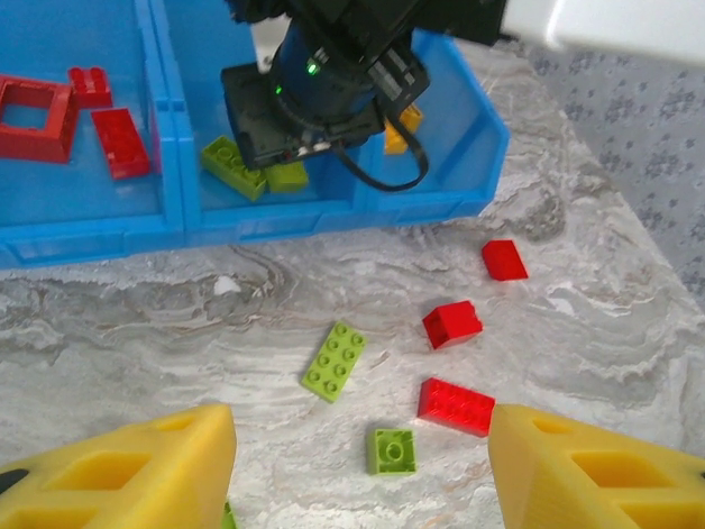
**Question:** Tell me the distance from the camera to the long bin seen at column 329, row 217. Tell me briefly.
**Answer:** About 15.0 inches.

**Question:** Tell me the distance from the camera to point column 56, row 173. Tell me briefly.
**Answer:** About 14.7 inches.

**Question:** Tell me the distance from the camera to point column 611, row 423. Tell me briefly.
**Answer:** About 17.0 inches.

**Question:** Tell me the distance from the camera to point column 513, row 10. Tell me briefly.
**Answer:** About 5.9 inches.

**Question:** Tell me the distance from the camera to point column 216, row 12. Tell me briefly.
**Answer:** About 16.5 inches.

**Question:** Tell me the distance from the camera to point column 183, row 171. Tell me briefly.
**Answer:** About 12.2 inches.

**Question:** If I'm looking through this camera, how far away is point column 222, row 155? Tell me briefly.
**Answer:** 16.5 inches from the camera.

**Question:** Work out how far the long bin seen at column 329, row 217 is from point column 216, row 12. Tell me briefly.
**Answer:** Straight line: 9.1 inches.

